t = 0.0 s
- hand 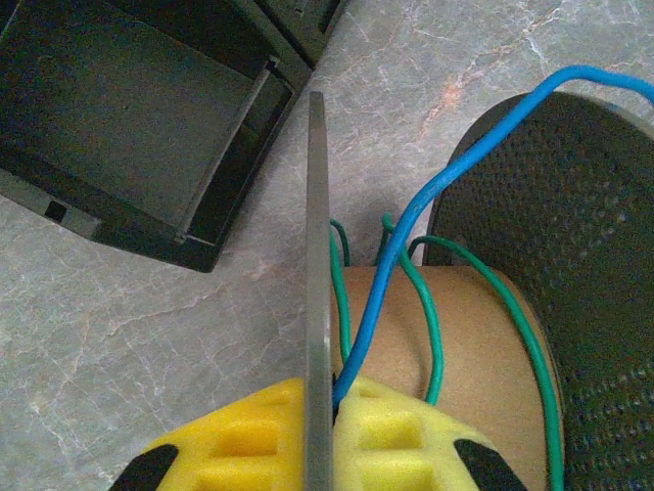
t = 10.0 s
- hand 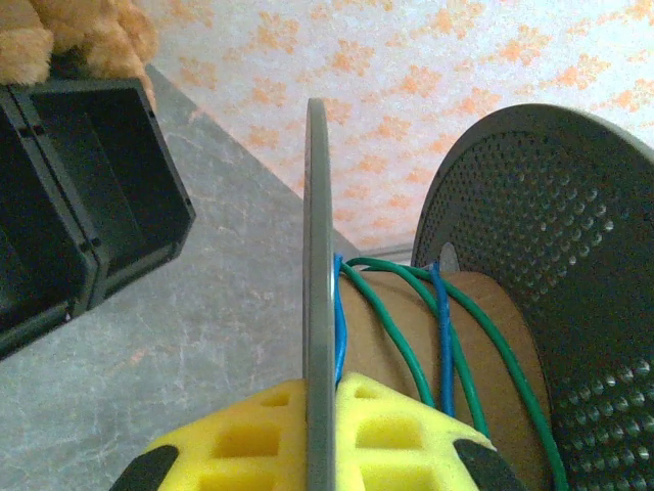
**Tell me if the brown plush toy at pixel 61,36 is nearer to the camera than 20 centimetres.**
no

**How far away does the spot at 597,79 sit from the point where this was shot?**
about 49.8 centimetres

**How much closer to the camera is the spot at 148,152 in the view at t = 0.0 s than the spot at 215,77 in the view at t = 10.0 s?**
28.6 centimetres

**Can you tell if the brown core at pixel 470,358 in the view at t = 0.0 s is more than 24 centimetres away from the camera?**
no

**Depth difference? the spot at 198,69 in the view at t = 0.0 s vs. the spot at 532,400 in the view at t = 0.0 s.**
about 11.4 centimetres

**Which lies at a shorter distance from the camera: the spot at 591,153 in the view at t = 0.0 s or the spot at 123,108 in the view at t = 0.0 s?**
the spot at 591,153 in the view at t = 0.0 s

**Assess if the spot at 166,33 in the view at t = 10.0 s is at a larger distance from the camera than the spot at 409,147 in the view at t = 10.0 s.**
no

